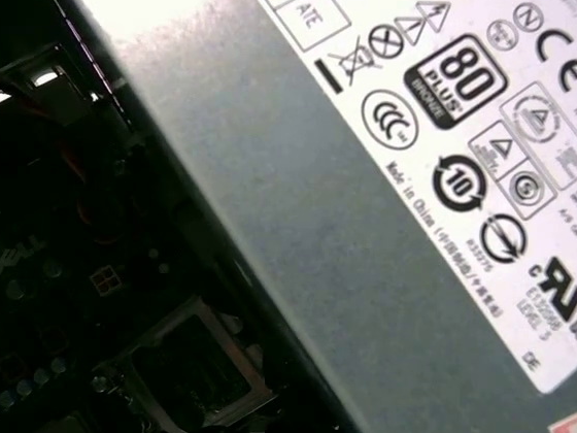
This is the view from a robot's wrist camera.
**Quick sanity check: pixel <55, 91> more than 8.1 cm out from the camera?**
Yes.

**Give me the depth of pixel <444, 294>.**
4.6 cm.

**From pixel <248, 86>, how far is pixel <58, 102>?**
14.4 cm.

